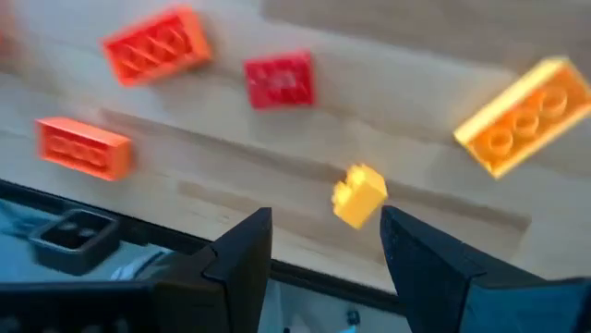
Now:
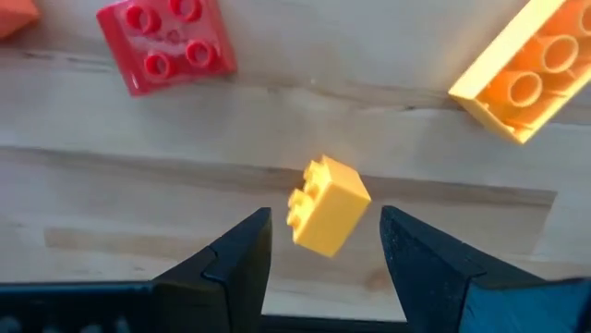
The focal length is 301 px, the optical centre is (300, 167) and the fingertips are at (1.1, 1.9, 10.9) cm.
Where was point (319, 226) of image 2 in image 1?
[352, 207]
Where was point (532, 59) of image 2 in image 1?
[507, 123]
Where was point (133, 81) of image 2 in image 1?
[255, 102]
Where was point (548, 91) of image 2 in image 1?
[517, 144]
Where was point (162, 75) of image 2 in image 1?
[274, 102]
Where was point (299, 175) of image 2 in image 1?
[344, 173]
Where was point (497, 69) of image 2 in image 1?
[483, 126]
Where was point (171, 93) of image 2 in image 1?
[275, 111]
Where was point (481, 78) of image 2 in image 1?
[472, 129]
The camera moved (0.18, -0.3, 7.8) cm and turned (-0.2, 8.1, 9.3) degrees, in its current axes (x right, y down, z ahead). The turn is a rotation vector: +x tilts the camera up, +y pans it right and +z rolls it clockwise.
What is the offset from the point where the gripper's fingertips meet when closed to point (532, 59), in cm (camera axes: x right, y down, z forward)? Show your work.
Same point in image 1: (507, 123)
Lens distortion: small
Without the rotation = (507, 123) rotated by (0.2, -8.1, -9.3) degrees = (441, 98)
Shift in x = 441 - 532 = -91 px
Pixels from centre = 441 - 300 = 141 px
Depth = (focal length * move right - pixels from centre * move ahead) / shift = (301 * 0.18 - 141 * 7.8) / (-91) = (54.18 - 1099.8) / (-91) = -1045.62 / (-91) = 11.5 cm
Right of the camera ≈ 9.0 cm
Down from the camera ≈ -4.2 cm
Offset = (right, down, depth) - fingertips = (9.0, -4.2, 11.5) - (1.1, 1.9, 10.9) = (7.9, -6.1, 0.6) cm
Would closing now pinch that exact spot? no
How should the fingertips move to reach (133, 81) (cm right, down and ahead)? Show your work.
Same point in image 1: (255, 102)
Lens distortion: small
Without the rotation = (255, 102) rotated by (0.2, -8.1, -9.3) degrees = (200, 111)
Shift in x = 200 - 133 = 67 px
Pixels from centre = 200 - 300 = -100 px
Depth = (focal length * move right - pixels from centre * move ahead) / shift = (301 * 0.18 - (-100) * 7.8) / 67 = (54.18 - (-780)) / 67 = 834.18 / 67 = 12.5 cm
Right of the camera = (x - centre x) * depth / focal length = (133 - 300) * 12.5 / 301 = -6.9 cm
Down from the camera = (y - centre y) * depth / focal length = (81 - 167) * 12.5 / 301 = -3.6 cm
Offset = (right, down, depth) - fingertips = (-6.9, -3.6, 12.5) - (1.1, 1.9, 10.9) = (-8.0, -5.5, 1.6) cm
Would closing now pinch that exact spot? no
